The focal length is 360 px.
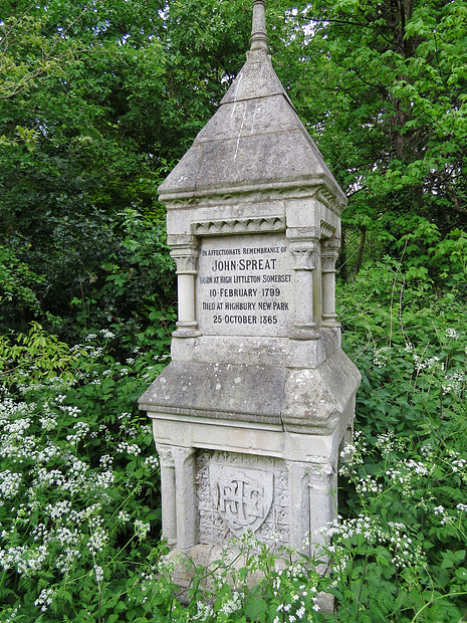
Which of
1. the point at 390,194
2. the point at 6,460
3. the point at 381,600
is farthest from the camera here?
the point at 390,194

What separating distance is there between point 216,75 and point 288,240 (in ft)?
26.2

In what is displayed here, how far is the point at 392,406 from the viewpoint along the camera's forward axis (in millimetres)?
3465

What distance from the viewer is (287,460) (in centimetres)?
237

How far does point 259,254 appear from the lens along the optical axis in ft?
8.80

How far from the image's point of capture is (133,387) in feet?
12.8

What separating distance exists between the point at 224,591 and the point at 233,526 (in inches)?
35.6

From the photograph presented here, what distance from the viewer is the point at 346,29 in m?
6.63

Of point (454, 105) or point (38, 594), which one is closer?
point (38, 594)

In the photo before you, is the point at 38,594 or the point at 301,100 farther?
the point at 301,100

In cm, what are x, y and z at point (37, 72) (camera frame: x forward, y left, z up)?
(357, 193, 235)

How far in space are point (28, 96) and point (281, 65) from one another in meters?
5.84

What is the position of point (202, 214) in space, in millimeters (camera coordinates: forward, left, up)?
(2694, 231, 720)

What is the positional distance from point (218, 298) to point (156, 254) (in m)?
2.37

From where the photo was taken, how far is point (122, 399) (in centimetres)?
396

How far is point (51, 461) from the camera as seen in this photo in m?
3.17

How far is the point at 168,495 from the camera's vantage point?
2.75 m

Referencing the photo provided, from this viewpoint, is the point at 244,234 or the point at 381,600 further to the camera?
the point at 244,234

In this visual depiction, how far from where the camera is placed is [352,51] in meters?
6.72

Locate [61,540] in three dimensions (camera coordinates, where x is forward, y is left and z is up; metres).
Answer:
(2.17, 1.02, -1.35)

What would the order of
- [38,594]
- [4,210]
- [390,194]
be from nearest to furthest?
[38,594], [4,210], [390,194]

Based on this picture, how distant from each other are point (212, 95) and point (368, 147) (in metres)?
3.82

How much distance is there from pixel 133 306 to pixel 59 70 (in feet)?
10.2
